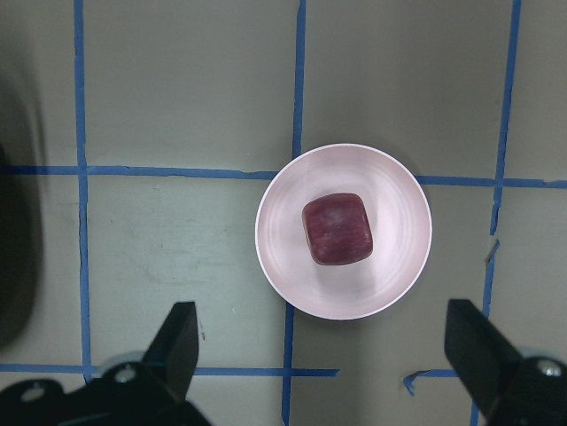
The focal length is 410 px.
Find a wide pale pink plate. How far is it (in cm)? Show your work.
Pixel: (399, 257)
Edge pixels: (255, 232), (431, 232)
Size in the image = 431 − 255 = 176 px
Physical size ≈ 19.4 cm
Depth = focal length × physical size ÷ size in the image = 410 × 19.4 ÷ 176 = 45.2 cm
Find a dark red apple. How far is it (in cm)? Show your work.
Pixel: (337, 228)
Edge pixels: (329, 194), (345, 263)
Size in the image = √((345 − 329)² + (263 − 194)²) = 71 px
Physical size ≈ 7.0 cm
Depth = focal length × physical size ÷ size in the image = 410 × 7.0 ÷ 71 = 40.4 cm
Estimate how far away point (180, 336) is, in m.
0.122
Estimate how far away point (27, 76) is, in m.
0.442
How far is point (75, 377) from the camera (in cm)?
48.9
